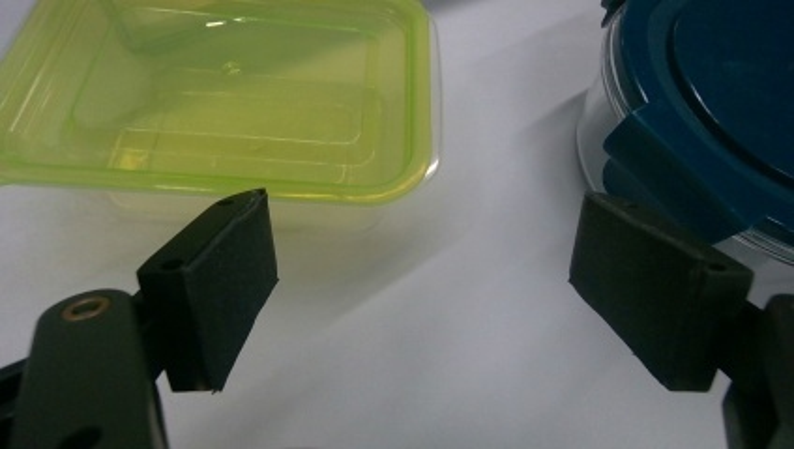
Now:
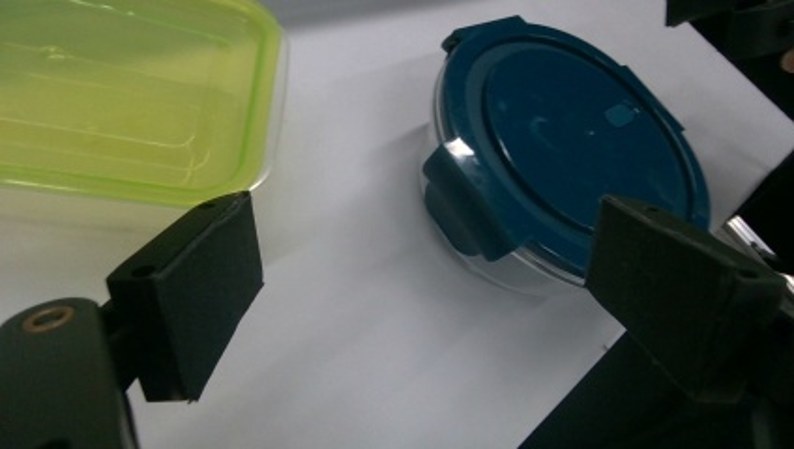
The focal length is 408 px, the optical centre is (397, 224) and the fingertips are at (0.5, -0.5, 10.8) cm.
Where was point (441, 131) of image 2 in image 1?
[622, 97]
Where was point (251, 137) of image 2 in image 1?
[418, 127]
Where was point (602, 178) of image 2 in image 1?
out of view
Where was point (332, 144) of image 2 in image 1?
[478, 129]
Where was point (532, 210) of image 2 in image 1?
[757, 179]
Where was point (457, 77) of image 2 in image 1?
[635, 32]
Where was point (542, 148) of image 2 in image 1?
[746, 98]
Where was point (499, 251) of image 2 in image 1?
[720, 233]
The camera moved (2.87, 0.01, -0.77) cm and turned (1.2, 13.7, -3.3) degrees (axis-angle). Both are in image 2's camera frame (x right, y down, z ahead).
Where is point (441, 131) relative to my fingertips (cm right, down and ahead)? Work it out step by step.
Same point in image 1: (622, 97)
Lens distortion: small
Corrected for the turn = (622, 97) rotated by (-1.2, -13.7, 3.3) degrees = (513, 127)
Shift in x = 513 - 441 = 72 px
Pixels from centre = 513 - 397 = 116 px
Depth = (focal length * move right - pixels from centre * move ahead) / shift = (408 * 2.87 - 116 * (-0.77)) / 72 = (1170.96 - (-89.32)) / 72 = 1260.28 / 72 = 17.5 cm
Right of the camera = (x - centre x) * depth / focal length = (441 - 397) * 17.5 / 408 = 1.9 cm
Down from the camera = (y - centre y) * depth / focal length = (131 - 224) * 17.5 / 408 = -4.0 cm
Offset = (right, down, depth) - fingertips = (1.9, -4.0, 17.5) - (0.5, -0.5, 10.8) = (1.4, -3.5, 6.7) cm
Between the fingers? no
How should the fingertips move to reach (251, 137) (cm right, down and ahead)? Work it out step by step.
Same point in image 1: (418, 127)
Lens distortion: small
Corrected for the turn = (418, 127) rotated by (-1.2, -13.7, 3.3) degrees = (325, 133)
Shift in x = 325 - 251 = 74 px
Pixels from centre = 325 - 397 = -72 px
Depth = (focal length * move right - pixels from centre * move ahead) / shift = (408 * 2.87 - (-72) * (-0.77)) / 74 = (1170.96 - 55.44) / 74 = 1115.52 / 74 = 15.1 cm
Right of the camera = (x - centre x) * depth / focal length = (251 - 397) * 15.1 / 408 = -5.4 cm
Down from the camera = (y - centre y) * depth / focal length = (137 - 224) * 15.1 / 408 = -3.2 cm
Offset = (right, down, depth) - fingertips = (-5.4, -3.2, 15.1) - (0.5, -0.5, 10.8) = (-5.9, -2.7, 4.3) cm
Between the fingers? no
